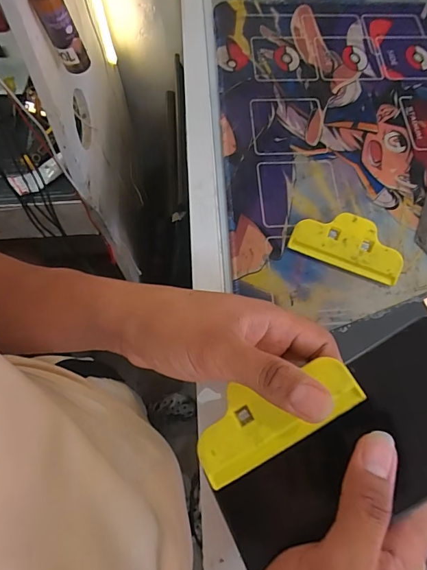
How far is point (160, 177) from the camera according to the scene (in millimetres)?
1039

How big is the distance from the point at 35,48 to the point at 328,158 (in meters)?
0.383

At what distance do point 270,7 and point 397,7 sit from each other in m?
0.162

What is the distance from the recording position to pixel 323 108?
0.408 m

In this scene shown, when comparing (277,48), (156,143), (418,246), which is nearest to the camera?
(418,246)

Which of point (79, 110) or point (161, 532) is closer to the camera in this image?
point (161, 532)

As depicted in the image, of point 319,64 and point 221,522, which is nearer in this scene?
point 221,522

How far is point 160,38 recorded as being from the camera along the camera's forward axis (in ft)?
2.945

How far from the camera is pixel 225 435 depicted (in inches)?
9.10

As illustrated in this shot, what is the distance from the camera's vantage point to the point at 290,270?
1.139 feet

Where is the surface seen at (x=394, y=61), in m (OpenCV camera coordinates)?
(0.212, -0.262, 0.428)

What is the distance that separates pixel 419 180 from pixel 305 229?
140mm

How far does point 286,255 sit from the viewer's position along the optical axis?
0.351 metres

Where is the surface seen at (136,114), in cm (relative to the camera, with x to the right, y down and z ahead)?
(-21.2, -47.1, 104.9)

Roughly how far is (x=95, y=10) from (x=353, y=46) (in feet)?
1.984

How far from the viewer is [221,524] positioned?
0.288 metres

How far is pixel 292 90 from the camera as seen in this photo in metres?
0.415

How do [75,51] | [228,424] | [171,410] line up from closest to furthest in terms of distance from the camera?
1. [228,424]
2. [75,51]
3. [171,410]

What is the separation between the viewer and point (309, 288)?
0.341 meters

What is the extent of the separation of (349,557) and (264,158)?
32.6 centimetres

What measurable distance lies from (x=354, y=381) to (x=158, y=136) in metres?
0.976

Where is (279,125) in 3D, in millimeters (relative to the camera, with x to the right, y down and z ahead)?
(70, -170, 400)

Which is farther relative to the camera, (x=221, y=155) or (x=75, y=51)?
(x=75, y=51)
